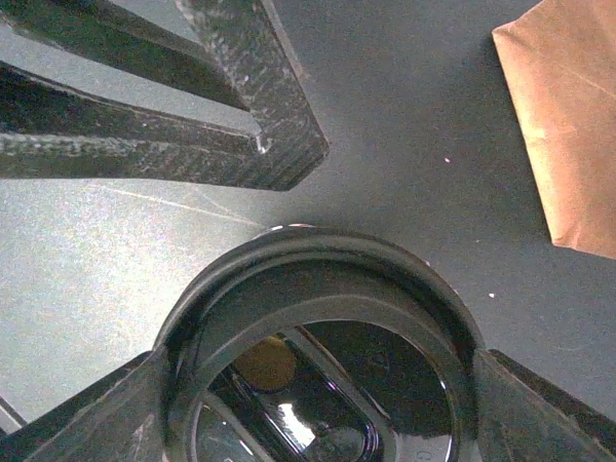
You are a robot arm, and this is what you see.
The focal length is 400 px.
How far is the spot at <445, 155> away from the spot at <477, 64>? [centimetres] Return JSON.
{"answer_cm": 5.0}
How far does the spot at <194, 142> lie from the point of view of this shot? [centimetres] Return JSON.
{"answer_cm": 7.5}
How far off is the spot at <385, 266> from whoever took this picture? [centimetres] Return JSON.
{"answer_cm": 9.5}
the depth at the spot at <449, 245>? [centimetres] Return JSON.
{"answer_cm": 21.7}
